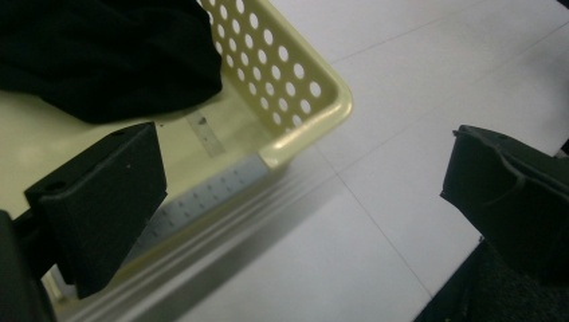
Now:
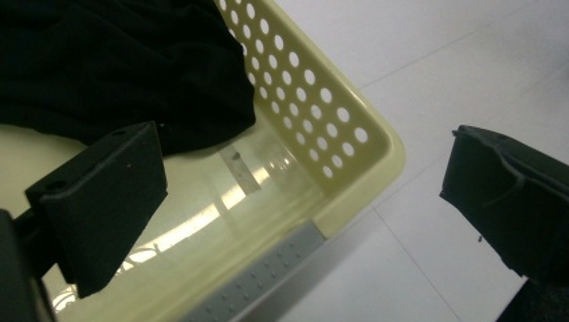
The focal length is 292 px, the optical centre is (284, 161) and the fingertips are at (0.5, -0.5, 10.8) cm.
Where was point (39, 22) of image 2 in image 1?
out of view
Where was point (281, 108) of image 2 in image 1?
[245, 74]
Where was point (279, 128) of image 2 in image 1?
[245, 95]
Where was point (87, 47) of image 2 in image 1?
[50, 6]
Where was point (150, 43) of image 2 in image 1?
[116, 6]
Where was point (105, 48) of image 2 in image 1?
[69, 7]
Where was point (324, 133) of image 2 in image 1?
[283, 93]
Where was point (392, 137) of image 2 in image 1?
[342, 88]
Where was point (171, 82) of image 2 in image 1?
[135, 44]
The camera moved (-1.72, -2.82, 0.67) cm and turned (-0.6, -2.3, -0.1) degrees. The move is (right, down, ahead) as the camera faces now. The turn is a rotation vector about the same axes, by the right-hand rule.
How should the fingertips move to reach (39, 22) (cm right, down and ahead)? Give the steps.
In image 1: out of view, so can't triangulate
Depth by eye ≈ 18.0 cm
Right of the camera ≈ -15.2 cm
Down from the camera ≈ -8.7 cm
Offset = (right, down, depth) − fingertips = (-15.2, -8.7, 18.0) − (0.5, -0.5, 10.8) = (-15.7, -8.2, 7.2) cm
Is that point where the fingertips would close? no
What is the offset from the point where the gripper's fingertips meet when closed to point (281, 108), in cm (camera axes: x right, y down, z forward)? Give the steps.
In image 1: (245, 74)
Lens distortion: small
Corrected for the turn = (245, 74) rotated by (0.6, 2.3, 0.1) degrees = (257, 71)
Disparity in y = 71 − 108 = -37 px
Pixels from centre = 71 − 161 = -90 px
Depth = (focal length × move down − pixels from centre × move ahead) ÷ disparity = (292 × (-2.82) − (-90) × 0.67) ÷ (-37) = (-823.44 − (-60.3)) ÷ (-37) = -763.14 ÷ (-37) = 20.6 cm
Right of the camera = (x − centre x) × depth ÷ focal length = (281 − 284) × 20.6 ÷ 292 = -0.2 cm
Down from the camera = (y − centre y) × depth ÷ focal length = (108 − 161) × 20.6 ÷ 292 = -3.7 cm
Offset = (right, down, depth) − fingertips = (-0.2, -3.7, 20.6) − (0.5, -0.5, 10.8) = (-0.7, -3.2, 9.8) cm
Is that point where the fingertips would close? no
